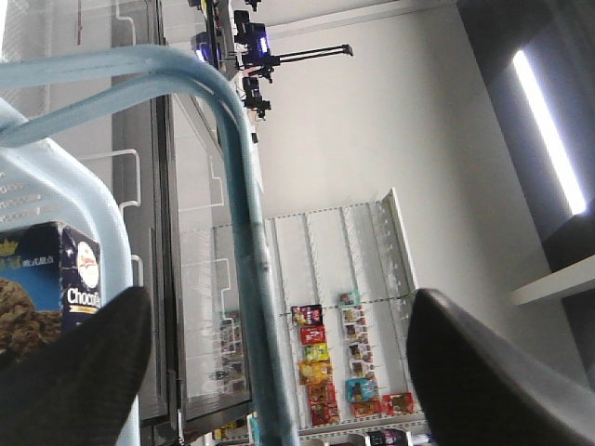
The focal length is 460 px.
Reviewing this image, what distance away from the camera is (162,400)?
0.75 metres

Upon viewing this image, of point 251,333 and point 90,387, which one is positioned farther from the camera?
point 251,333

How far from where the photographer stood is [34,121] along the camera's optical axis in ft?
0.64

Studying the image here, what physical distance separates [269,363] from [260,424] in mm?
15

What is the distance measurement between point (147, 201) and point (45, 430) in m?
0.86

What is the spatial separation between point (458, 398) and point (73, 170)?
0.715 feet

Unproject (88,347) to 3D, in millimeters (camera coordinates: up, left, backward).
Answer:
(-26, 36, -84)

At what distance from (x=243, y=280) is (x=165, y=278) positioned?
0.79 meters

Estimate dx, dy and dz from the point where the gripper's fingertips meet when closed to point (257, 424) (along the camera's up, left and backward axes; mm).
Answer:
(-30, 8, -4)

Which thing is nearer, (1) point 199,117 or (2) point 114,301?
(2) point 114,301

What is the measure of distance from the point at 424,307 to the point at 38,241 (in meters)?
0.18

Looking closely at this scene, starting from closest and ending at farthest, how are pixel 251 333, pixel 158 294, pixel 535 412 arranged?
pixel 535 412
pixel 251 333
pixel 158 294

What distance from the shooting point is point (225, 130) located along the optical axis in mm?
151

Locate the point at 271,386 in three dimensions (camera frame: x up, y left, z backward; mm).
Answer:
(-49, 4, -122)

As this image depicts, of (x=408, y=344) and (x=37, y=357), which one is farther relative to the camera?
(x=408, y=344)

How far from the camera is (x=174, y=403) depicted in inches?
31.56

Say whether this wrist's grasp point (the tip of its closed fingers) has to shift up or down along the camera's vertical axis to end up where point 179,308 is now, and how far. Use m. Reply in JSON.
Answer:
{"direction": "down", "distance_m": 0.182}

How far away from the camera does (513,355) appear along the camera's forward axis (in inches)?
3.43

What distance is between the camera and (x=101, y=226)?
0.28 m

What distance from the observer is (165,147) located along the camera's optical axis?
996 mm

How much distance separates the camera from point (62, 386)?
72mm

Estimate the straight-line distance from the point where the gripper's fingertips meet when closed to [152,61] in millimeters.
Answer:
103

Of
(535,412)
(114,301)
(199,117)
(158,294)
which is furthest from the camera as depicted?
(199,117)

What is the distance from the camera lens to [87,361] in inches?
3.18

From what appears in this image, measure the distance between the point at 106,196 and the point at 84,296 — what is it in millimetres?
81

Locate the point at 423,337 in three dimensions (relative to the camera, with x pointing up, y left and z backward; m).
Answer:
(-0.032, -0.033, -0.110)

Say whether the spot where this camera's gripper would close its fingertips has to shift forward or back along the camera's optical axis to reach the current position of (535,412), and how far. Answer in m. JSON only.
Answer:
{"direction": "back", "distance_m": 0.051}
